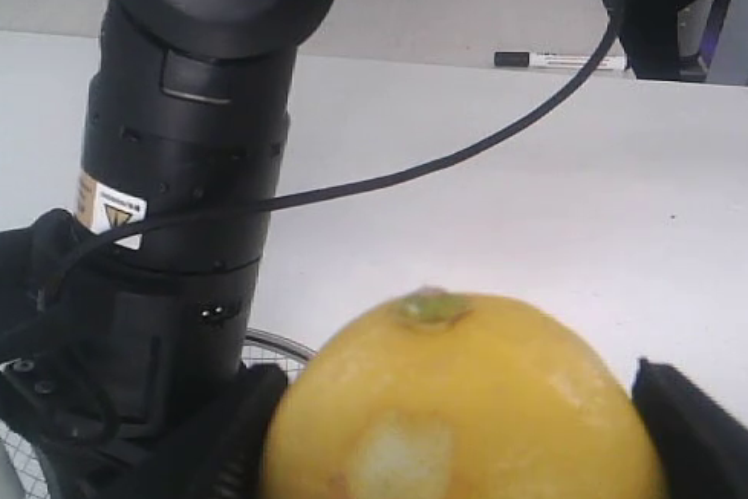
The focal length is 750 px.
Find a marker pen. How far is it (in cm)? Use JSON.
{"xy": [559, 63], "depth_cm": 75.1}
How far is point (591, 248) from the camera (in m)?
0.511
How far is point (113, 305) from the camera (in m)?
0.228
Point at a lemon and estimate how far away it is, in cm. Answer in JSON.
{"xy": [461, 455], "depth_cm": 8.1}
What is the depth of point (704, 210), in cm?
55.2
